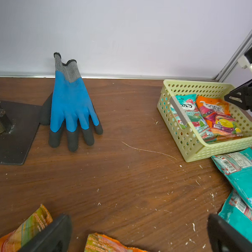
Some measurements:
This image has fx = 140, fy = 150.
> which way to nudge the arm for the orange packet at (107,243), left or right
left
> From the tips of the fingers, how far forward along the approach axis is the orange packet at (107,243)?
6.1 centimeters
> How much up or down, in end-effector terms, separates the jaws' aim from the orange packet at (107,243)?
14.1 centimeters down
